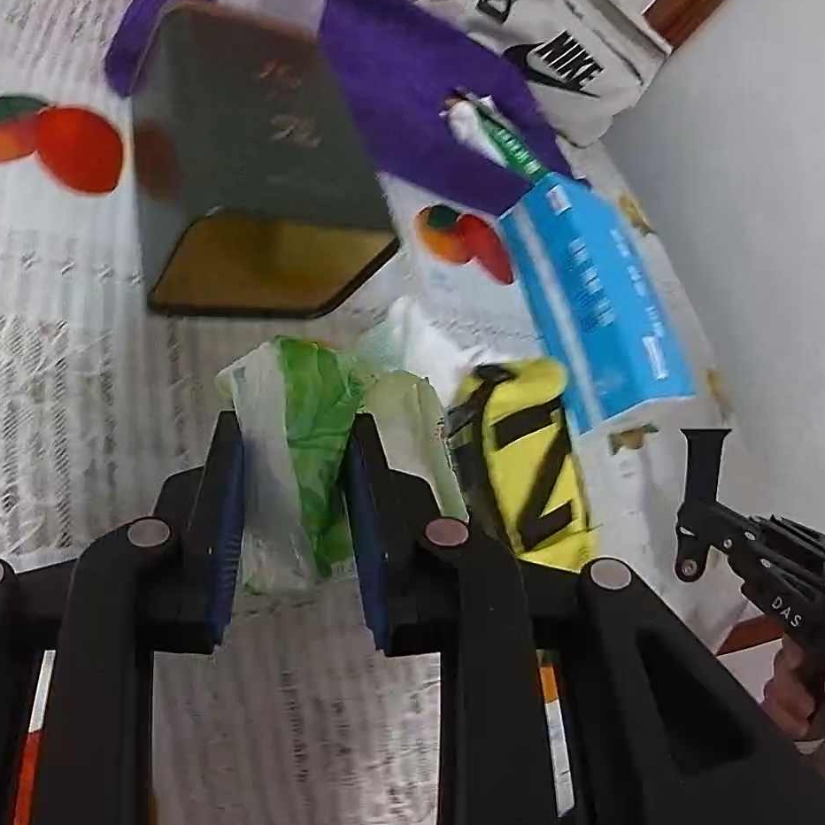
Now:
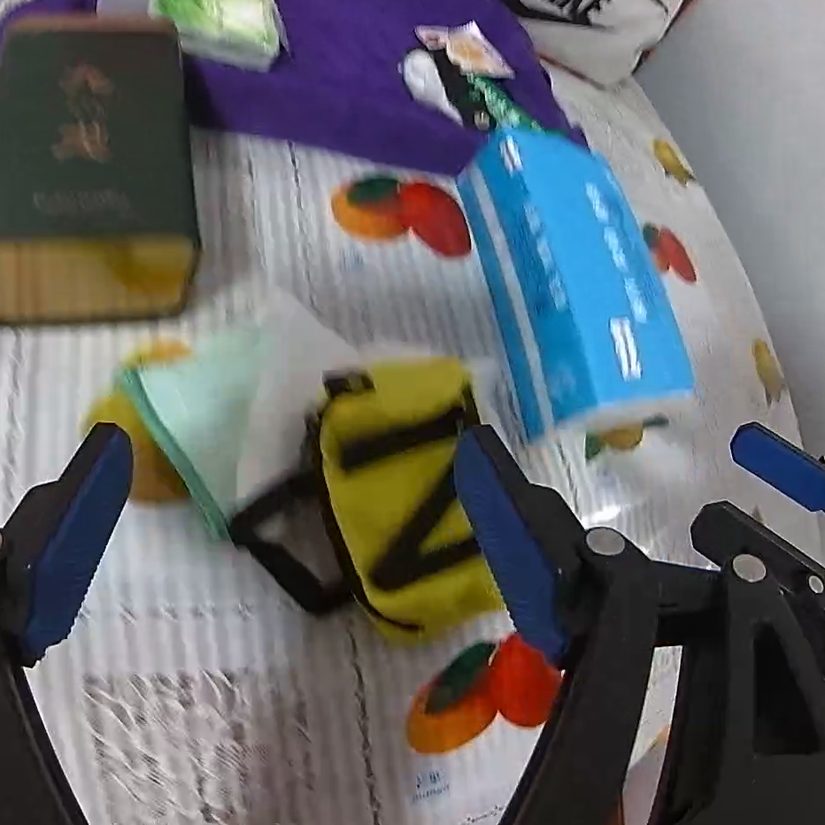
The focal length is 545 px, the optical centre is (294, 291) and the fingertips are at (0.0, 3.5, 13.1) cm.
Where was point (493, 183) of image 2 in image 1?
[540, 222]
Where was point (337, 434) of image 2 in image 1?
[493, 414]
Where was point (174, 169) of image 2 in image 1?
[369, 173]
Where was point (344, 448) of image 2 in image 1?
[497, 426]
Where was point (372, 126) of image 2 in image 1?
[447, 162]
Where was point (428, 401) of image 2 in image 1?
[547, 389]
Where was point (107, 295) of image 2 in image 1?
[270, 288]
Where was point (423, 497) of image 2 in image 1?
[537, 472]
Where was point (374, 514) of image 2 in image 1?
[514, 483]
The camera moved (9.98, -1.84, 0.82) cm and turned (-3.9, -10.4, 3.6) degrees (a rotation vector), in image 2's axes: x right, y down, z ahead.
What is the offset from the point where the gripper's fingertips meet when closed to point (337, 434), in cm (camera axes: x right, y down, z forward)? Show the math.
Match in image 1: (493, 414)
Lens distortion: small
With the camera's turn undone = (493, 414) rotated by (3.9, 10.4, -3.6) degrees = (618, 368)
Parallax in x = 618 - 337 = 281 px
Pixels from centre = 618 - 294 = 324 px
Depth = (focal length · move right - pixels from centre · move ahead) / parallax = (545 · 9.98 - 324 · 0.82) / 281 = (5439.1 - 265.68) / 281 = 5173.42 / 281 = 18.4 cm
Right of the camera ≈ 1.5 cm
Down from the camera ≈ 5.0 cm
Offset = (right, down, depth) - fingertips = (1.5, 5.0, 18.4) - (0.0, 3.5, 13.1) = (1.5, 1.5, 5.3) cm
Between the fingers? no
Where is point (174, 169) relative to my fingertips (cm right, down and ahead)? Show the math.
Match in image 1: (369, 173)
Lens distortion: small
With the camera's turn undone = (369, 173) rotated by (3.9, 10.4, -3.6) degrees = (466, 120)
Parallax in x = 466 - 174 = 292 px
Pixels from centre = 466 - 294 = 172 px
Depth = (focal length · move right - pixels from centre · move ahead) / parallax = (545 · 9.98 - 172 · 0.82) / 292 = (5439.1 - 141.04) / 292 = 5298.06 / 292 = 18.1 cm
Right of the camera ≈ -4.1 cm
Down from the camera ≈ -4.2 cm
Offset = (right, down, depth) - fingertips = (-4.1, -4.2, 18.1) - (0.0, 3.5, 13.1) = (-4.1, -7.7, 5.0) cm
Between the fingers? no
